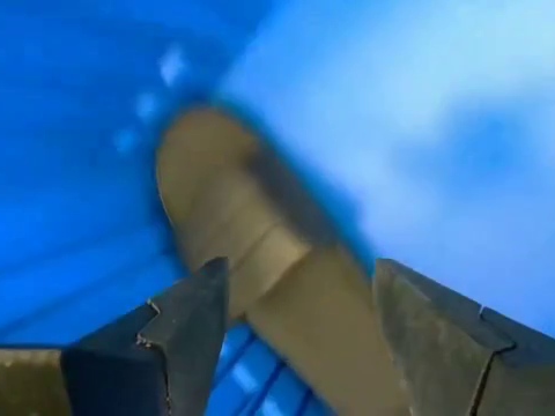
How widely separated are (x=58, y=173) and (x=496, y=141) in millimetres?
259

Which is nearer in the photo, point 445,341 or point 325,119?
point 445,341

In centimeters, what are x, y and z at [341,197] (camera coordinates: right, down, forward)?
(4.2, -0.7, 24.6)

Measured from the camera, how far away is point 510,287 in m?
0.220

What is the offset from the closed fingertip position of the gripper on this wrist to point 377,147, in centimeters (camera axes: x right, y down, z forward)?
(5.4, -5.8, 12.2)

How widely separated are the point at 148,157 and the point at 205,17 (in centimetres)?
11.3

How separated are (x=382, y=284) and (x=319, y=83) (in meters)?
0.168

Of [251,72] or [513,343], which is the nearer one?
[513,343]

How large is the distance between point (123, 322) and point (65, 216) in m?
0.203

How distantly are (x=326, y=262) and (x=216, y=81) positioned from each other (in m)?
0.145

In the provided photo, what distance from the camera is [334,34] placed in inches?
8.98

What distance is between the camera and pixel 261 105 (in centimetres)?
25.4

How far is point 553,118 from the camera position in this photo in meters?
0.199

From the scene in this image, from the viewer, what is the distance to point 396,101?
0.223 m

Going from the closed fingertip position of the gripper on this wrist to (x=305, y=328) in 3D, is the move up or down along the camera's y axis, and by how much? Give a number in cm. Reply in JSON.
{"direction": "down", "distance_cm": 6.0}

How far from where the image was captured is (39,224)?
0.224 meters

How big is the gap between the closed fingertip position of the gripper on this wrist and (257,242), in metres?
0.126

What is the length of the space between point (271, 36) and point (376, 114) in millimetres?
85

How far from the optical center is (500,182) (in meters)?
0.212

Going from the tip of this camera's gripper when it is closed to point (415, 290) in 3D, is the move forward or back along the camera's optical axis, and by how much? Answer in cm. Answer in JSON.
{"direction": "back", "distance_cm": 2.7}

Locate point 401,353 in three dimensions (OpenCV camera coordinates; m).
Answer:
(0.030, 0.035, 0.090)

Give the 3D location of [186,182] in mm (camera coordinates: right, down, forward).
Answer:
(-65, -19, 266)

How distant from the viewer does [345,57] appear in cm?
22.9

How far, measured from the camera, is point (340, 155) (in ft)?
0.791

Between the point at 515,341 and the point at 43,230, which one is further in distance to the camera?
the point at 43,230
